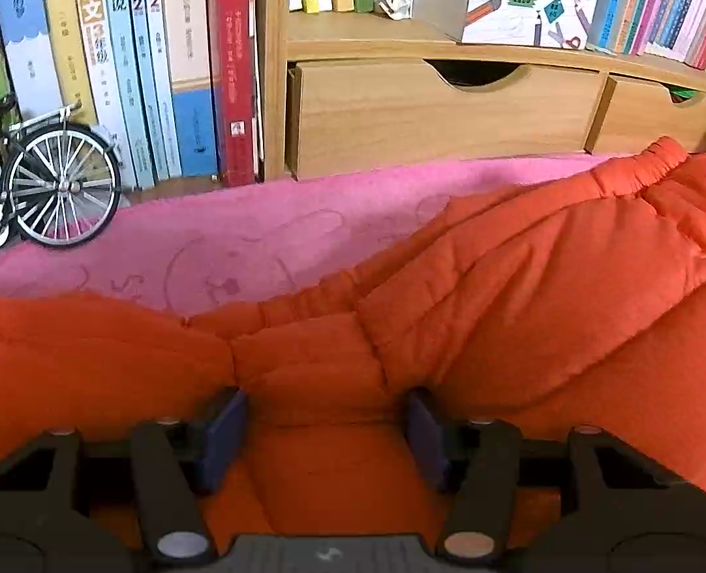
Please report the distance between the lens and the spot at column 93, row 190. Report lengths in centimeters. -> The spot at column 93, row 190 sits about 23.0 cm away.
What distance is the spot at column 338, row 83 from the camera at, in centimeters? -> 23.3 cm, roughly.
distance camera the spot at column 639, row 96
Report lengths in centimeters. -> Looks like 31.8 cm.
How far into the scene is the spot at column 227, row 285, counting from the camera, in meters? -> That's 0.218 m.
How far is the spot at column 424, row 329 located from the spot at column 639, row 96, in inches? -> Roughly 12.4 in in a straight line.
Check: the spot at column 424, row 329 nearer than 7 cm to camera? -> No
